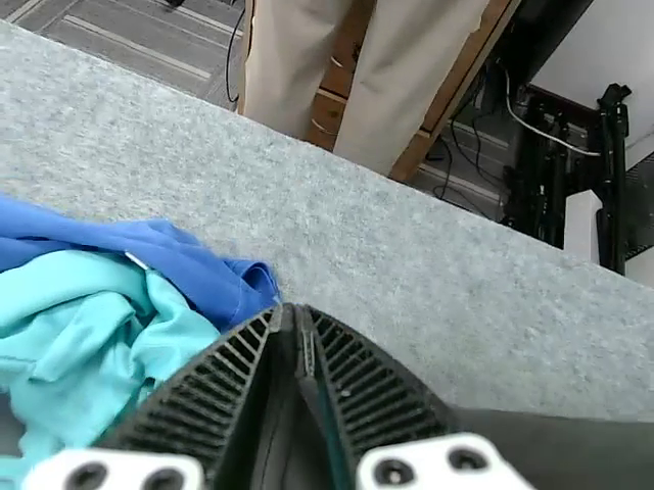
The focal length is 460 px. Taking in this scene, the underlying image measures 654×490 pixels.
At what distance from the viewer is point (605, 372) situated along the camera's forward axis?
32.7 cm

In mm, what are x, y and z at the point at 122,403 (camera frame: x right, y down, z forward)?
(-110, 95, 267)

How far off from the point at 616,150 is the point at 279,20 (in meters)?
1.003

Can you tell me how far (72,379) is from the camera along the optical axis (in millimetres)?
266

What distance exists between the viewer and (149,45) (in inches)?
57.20

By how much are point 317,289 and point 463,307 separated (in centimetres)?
10.5

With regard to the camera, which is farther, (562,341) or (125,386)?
(562,341)

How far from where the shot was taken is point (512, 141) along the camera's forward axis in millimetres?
1477

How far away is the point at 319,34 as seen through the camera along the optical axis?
66.4cm

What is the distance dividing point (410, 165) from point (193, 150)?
917 millimetres

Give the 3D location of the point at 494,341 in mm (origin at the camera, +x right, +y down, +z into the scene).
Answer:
(124, 71, 323)

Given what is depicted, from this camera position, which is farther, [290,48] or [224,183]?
[290,48]

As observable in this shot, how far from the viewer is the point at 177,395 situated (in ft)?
0.296

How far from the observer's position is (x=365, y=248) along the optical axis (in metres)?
0.349

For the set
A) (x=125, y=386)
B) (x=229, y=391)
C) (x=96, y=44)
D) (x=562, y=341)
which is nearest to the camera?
(x=229, y=391)

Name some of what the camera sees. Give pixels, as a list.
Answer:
- loose blue shirt (193, 260)

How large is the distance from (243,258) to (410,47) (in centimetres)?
42.6

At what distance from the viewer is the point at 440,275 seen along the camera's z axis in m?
0.345
